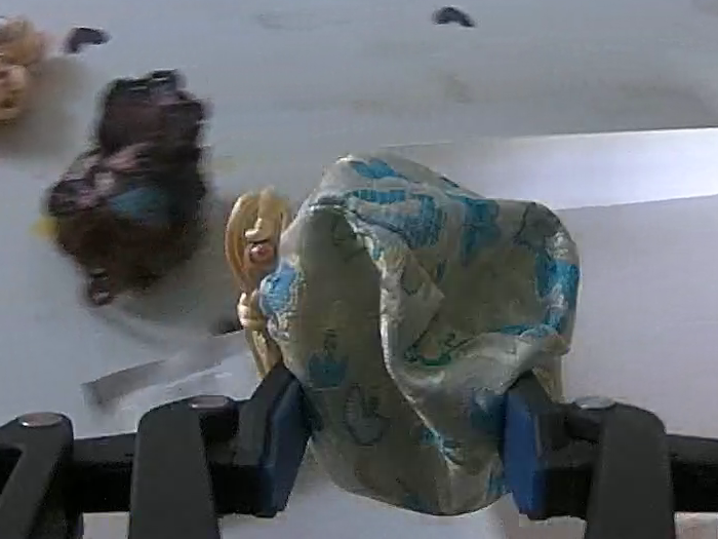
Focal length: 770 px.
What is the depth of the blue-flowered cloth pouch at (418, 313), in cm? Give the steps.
Physical size ≈ 6.0 cm
Edge pixels: (359, 492), (460, 187)
Size in pixels = √((460 − 359)² + (492 − 187)²) = 321 px
Distance = focal length × physical size / size in pixels = 770 × 6.0 / 321 = 14.4 cm
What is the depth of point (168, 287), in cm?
33.3
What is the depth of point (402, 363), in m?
0.127
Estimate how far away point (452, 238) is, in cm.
14.0
